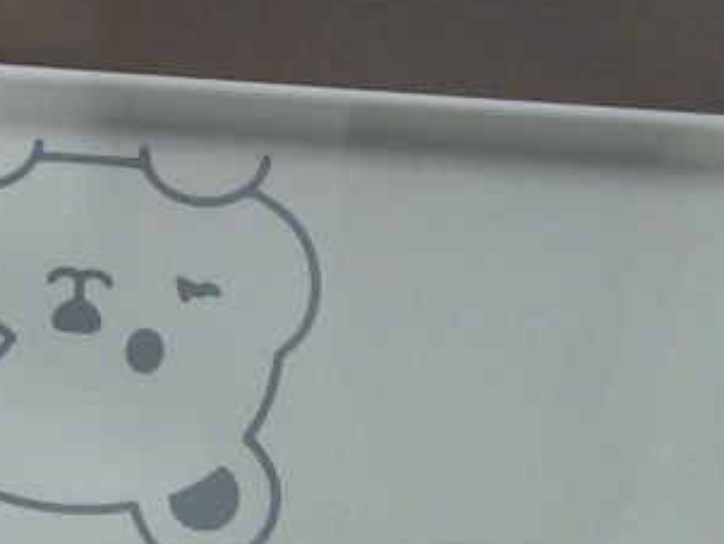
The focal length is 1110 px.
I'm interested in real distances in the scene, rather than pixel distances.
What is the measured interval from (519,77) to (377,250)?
0.159 ft

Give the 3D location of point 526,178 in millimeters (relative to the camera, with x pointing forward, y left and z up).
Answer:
(242, -35, 20)

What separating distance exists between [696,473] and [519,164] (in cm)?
7.4

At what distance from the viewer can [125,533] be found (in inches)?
9.34

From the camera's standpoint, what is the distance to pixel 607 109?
0.242 m

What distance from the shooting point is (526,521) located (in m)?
0.243

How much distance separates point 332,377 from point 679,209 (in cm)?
8.1

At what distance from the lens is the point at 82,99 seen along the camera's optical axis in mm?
235

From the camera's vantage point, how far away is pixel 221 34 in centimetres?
24.0

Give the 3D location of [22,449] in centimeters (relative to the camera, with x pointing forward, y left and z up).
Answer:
(23.6, 7.4, -3.9)

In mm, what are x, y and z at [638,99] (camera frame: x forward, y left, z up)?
(246, -59, 37)

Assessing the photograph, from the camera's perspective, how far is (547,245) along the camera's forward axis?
24.2 centimetres

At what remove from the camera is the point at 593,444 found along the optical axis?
24.3 cm

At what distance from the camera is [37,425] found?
0.236 m

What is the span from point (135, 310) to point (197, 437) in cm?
3.1

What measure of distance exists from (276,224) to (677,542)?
107mm

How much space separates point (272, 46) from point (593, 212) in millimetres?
77

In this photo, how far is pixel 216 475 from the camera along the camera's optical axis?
23.9cm
